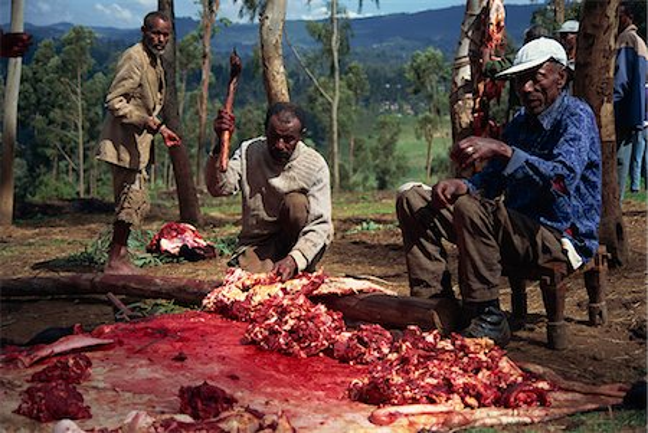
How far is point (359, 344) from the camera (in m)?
5.008
